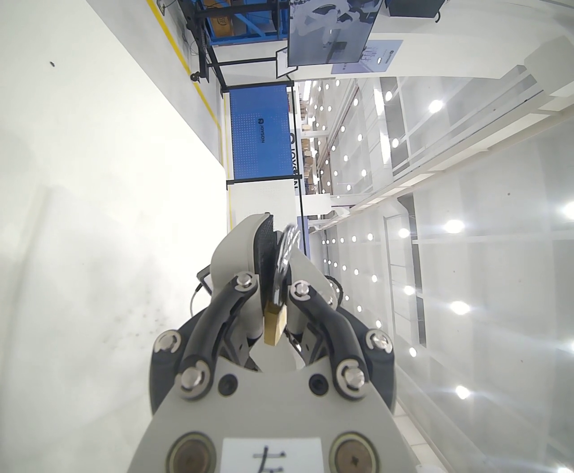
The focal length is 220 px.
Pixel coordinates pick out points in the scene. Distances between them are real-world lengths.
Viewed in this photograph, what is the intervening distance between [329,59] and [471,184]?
2918 millimetres

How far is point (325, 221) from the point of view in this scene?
619.0 cm

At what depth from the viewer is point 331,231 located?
6878 millimetres

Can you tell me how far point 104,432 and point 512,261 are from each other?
4.243m

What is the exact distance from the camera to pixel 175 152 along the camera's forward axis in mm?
369

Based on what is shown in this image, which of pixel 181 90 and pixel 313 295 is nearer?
pixel 313 295

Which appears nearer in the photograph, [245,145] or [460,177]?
[245,145]

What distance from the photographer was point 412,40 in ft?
7.503

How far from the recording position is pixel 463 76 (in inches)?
105.50

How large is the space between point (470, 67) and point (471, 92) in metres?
0.486

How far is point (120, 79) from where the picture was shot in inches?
9.34

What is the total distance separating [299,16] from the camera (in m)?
1.753

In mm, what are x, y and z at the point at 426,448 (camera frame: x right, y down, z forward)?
(2783, 3973, 3621)

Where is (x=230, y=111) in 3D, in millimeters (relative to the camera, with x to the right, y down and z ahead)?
(-719, -1874, 3146)

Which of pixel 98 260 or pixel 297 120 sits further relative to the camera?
pixel 297 120

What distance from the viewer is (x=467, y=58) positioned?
2401 millimetres

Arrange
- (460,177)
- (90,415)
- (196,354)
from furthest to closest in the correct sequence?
(460,177), (90,415), (196,354)

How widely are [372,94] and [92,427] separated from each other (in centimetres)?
594.8

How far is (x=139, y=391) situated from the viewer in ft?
0.841

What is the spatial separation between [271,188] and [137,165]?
9.713 feet

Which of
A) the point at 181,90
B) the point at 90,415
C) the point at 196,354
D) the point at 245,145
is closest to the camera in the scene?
the point at 196,354

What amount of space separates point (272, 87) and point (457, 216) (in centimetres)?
364.7

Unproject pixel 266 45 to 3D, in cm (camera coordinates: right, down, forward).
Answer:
(-14.3, -228.6, 245.1)
